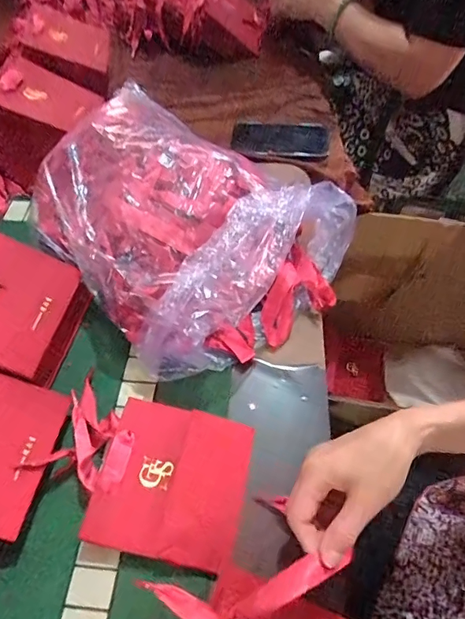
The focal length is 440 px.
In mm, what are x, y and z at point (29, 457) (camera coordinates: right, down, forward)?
(-197, 143, 431)

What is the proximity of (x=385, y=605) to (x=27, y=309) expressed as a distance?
491 millimetres

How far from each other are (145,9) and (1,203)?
57.4 centimetres

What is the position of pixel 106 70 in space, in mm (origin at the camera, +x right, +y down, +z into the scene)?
(-230, -435, 809)

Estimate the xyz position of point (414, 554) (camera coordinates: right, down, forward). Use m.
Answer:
(0.193, 0.260, 0.470)

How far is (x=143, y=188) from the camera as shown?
0.498m

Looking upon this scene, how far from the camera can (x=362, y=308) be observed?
100.3 cm

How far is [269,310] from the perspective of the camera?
0.533 m

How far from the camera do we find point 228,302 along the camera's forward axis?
46.3 cm

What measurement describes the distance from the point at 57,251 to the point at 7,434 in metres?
0.230

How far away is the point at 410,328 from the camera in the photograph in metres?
1.014

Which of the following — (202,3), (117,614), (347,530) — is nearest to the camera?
(347,530)

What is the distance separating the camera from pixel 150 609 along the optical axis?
38.4cm

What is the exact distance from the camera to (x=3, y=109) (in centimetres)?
62.4

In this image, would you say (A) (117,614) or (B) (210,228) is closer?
(A) (117,614)

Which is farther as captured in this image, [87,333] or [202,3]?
[202,3]

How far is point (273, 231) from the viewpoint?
48.9 centimetres

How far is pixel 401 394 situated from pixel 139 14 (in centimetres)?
100.5

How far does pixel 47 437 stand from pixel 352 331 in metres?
0.778

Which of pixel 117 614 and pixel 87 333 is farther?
pixel 87 333

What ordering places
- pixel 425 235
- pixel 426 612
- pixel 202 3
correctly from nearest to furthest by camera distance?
pixel 426 612, pixel 425 235, pixel 202 3

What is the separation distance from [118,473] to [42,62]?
2.224 feet

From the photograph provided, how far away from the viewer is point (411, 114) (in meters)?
0.816
